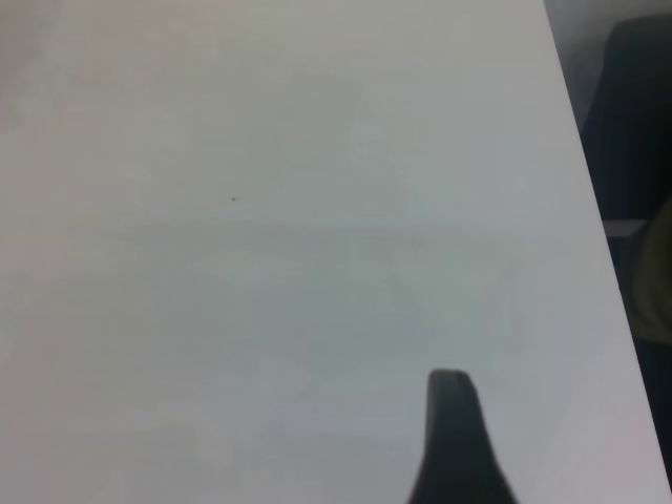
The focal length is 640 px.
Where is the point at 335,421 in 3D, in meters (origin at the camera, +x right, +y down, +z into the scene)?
(0.004, 0.111, 0.432)

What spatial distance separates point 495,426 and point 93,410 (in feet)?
0.880

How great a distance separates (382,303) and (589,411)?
0.160 metres

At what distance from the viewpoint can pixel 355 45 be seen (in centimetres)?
62.0

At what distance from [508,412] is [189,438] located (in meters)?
0.216

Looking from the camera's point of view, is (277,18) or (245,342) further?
(277,18)

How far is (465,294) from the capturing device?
19.14 inches

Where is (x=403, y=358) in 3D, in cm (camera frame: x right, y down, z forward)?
(5.3, 7.3, 45.8)

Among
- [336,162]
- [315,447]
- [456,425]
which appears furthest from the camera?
[336,162]

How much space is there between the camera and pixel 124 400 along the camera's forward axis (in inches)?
16.92

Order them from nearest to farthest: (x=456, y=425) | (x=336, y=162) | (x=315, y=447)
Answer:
(x=456, y=425), (x=315, y=447), (x=336, y=162)

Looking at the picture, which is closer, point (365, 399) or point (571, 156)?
point (365, 399)

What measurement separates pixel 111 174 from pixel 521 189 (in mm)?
341

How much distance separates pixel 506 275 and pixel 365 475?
0.619 feet

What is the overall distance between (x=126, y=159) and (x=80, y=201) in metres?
0.053

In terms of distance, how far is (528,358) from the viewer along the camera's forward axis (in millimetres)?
461

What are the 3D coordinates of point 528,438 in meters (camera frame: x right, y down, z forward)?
(0.133, 0.122, 0.432)

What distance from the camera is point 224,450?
417 millimetres

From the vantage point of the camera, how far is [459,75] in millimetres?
609

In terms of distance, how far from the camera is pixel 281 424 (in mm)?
428

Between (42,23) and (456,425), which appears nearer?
(456,425)

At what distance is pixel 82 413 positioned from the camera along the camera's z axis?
0.424 m

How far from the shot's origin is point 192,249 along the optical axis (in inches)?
19.43
